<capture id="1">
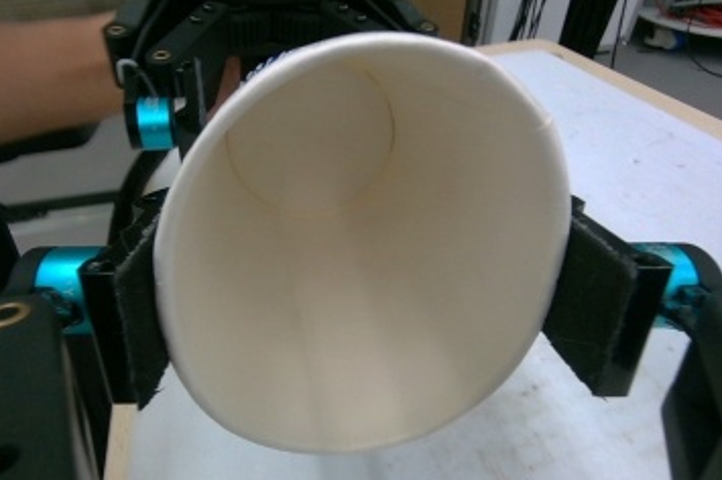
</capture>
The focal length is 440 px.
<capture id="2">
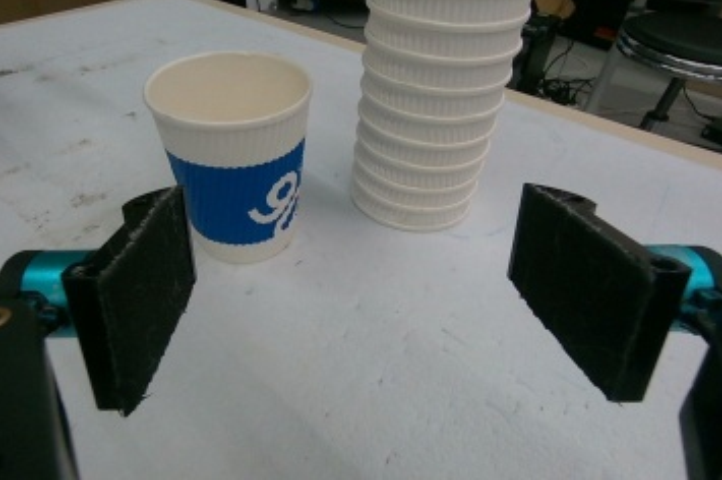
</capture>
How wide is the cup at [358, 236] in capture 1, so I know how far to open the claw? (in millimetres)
81 millimetres
